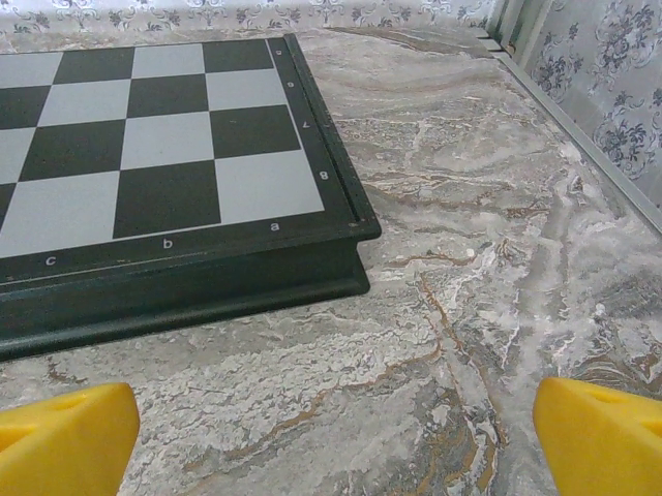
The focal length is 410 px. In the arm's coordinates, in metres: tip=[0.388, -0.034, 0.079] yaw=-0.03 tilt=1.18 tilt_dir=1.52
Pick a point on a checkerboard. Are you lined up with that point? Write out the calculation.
Checkerboard: at (129, 144)
Where the gripper would land if it went straight down: (329, 471)
Gap right in the image ≈ -0.092 m
Gap up in the image ≈ 0.123 m
Image right, in the arm's axes = (cos(yaw), sin(yaw)) = (cos(-0.03), sin(-0.03)) = (1.000, -0.030)
Image up, in the arm's axes = (-sin(yaw), cos(yaw)) = (0.030, 1.000)
Move = gap right × image right + gap up × image up = -0.092 × (1.000, -0.030) + 0.123 × (0.030, 1.000) = (-0.088, 0.126) m
New position = tip + move = (0.388, -0.034) + (-0.088, 0.126) = (0.300, 0.092) m
Length of the move = √((-0.088)² + 0.126²) = 0.154 m
Lined up (within 0.02 m)? 0.154 ≥ 0.02, so no
